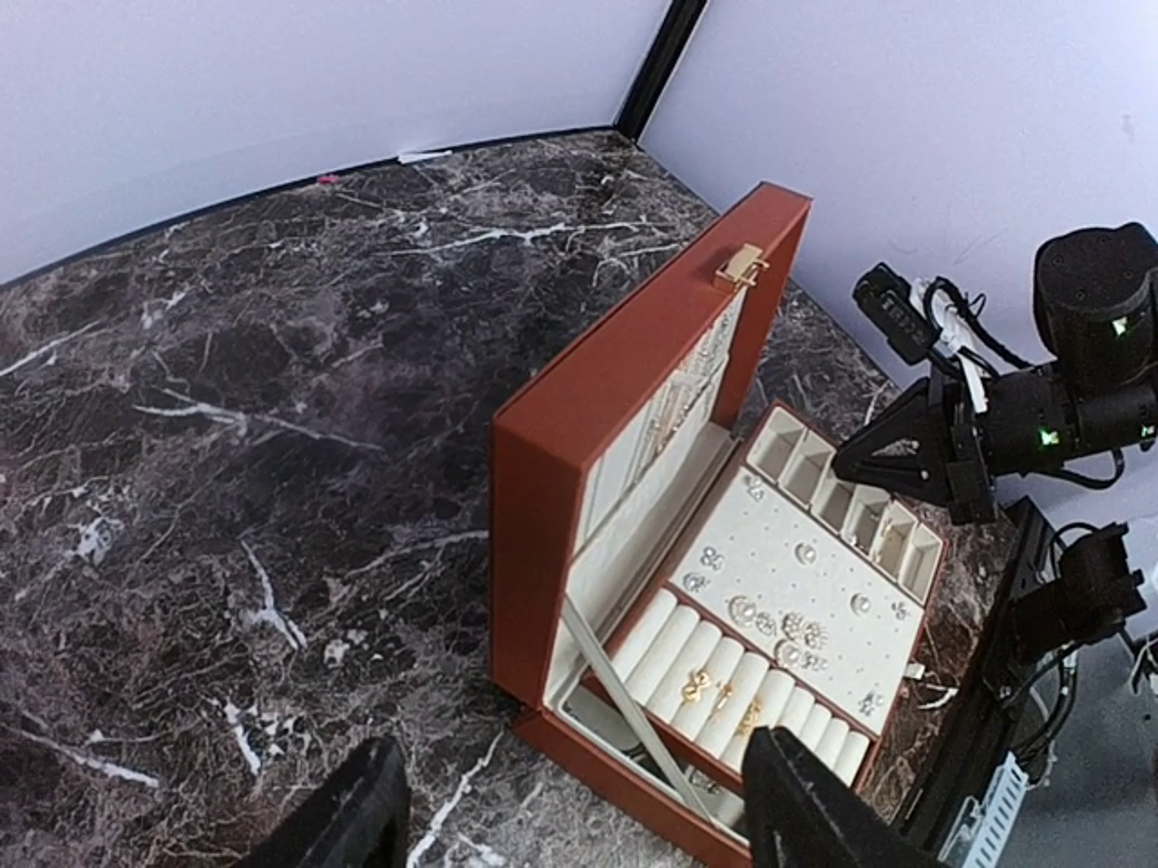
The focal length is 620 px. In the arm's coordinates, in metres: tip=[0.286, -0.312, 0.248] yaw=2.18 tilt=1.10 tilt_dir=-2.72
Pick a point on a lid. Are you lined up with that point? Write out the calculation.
Lid: pixel (621, 420)
Where the gripper would land, going straight down: (417, 809)
Offset right in the image ≈ 0.020 m
Offset up in the image ≈ 0.088 m
Image right, in the arm's axes = (cos(yaw), sin(yaw)) = (cos(2.18), sin(2.18)) = (-0.572, 0.820)
Image up, in the arm's axes = (-sin(yaw), cos(yaw)) = (-0.820, -0.572)
Move = offset right × image right + offset up × image up = 0.020 × (-0.572, 0.820) + 0.088 × (-0.820, -0.572) = (-0.084, -0.034) m
Goal = tip + move = (0.286, -0.312) + (-0.084, -0.034) = (0.202, -0.346) m
Length of the move = √((-0.084)² + (-0.034)²) = 0.091 m
Lined up (within 0.02 m)? 0.091 ≥ 0.02, so no
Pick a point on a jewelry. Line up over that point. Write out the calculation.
Jewelry: pixel (701, 679)
Where the gripper would land, going straight down: (417, 809)
Offset right in the image ≈ 0.119 m
Offset up in the image ≈ 0.060 m
Image right, in the arm's axes = (cos(yaw), sin(yaw)) = (cos(2.18), sin(2.18)) = (-0.572, 0.820)
Image up, in the arm's axes = (-sin(yaw), cos(yaw)) = (-0.820, -0.572)
Move = offset right × image right + offset up × image up = 0.119 × (-0.572, 0.820) + 0.060 × (-0.820, -0.572) = (-0.117, 0.063) m
Goal = tip + move = (0.286, -0.312) + (-0.117, 0.063) = (0.169, -0.249) m
Length of the move = √((-0.117)² + 0.063²) = 0.133 m
Already lined up (within 0.02 m)? 0.133 ≥ 0.02, so no
